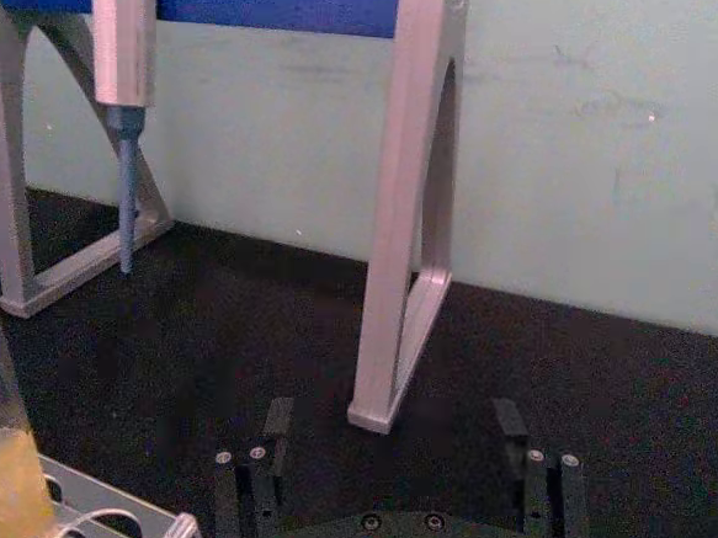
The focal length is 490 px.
Need to know the nearer one: pixel (203, 500) or pixel (65, 517).
[A] pixel (203, 500) [B] pixel (65, 517)
[B] pixel (65, 517)
Quick check: how far is pixel (65, 517) from pixel (716, 491)?
[A] 12.1 inches [B] 31.0 inches [C] 19.4 inches
[A] 12.1 inches
what is distance of pixel (4, 89) to the camera
[A] 12.3 inches [B] 25.7 inches
[A] 12.3 inches
